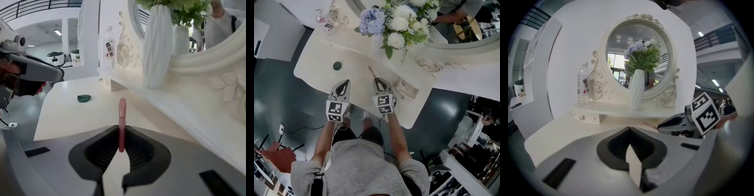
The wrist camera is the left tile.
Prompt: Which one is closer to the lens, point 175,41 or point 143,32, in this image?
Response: point 175,41

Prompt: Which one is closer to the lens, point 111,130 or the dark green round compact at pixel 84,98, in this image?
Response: point 111,130

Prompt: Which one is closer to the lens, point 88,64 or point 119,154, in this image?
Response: point 119,154

